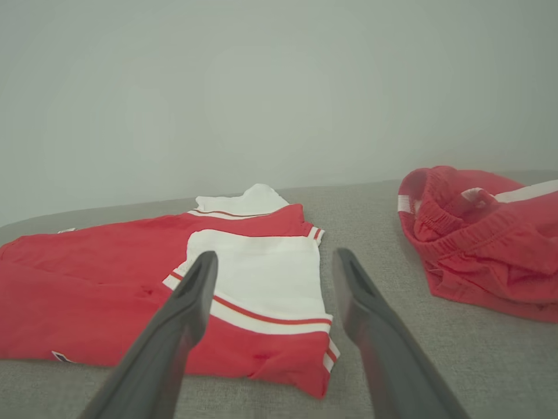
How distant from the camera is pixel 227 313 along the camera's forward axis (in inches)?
8.07

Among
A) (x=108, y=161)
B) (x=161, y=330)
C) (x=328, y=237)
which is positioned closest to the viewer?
(x=161, y=330)

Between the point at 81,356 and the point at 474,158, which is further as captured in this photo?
the point at 474,158

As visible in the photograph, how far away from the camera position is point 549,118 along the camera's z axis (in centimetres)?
50.5

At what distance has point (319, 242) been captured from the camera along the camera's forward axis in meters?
0.295

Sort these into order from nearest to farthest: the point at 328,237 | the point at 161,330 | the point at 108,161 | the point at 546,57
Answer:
the point at 161,330 → the point at 328,237 → the point at 546,57 → the point at 108,161

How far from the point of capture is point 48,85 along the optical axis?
628 millimetres

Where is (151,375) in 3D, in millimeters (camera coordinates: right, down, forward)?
(-29, 37, 61)

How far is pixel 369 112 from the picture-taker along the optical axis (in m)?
0.557

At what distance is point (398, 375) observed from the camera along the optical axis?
2.37 inches

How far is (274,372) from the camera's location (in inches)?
6.41

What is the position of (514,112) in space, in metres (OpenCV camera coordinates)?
(0.409, -0.168, 0.513)

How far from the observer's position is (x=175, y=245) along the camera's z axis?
1.075 feet

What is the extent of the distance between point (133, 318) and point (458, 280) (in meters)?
0.250

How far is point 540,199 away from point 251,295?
0.797ft

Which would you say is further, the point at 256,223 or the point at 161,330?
the point at 256,223

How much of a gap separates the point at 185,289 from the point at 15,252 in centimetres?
42.4

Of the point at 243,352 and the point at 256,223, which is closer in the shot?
the point at 243,352

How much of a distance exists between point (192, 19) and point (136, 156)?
12.32 inches

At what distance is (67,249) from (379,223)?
38.3cm

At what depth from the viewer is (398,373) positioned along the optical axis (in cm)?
6.1

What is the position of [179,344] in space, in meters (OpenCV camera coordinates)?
(-0.026, 0.035, 0.071)

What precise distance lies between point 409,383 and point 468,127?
60.0 cm
